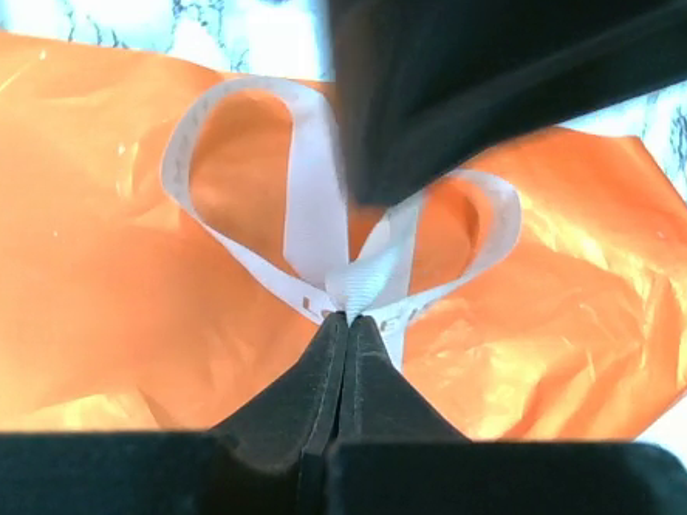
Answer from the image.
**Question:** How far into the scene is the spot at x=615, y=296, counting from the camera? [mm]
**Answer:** 228 mm

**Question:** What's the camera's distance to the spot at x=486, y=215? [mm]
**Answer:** 221 mm

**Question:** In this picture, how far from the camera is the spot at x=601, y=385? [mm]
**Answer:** 222 mm

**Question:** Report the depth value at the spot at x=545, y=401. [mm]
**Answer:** 218 mm

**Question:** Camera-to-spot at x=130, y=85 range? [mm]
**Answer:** 233 mm

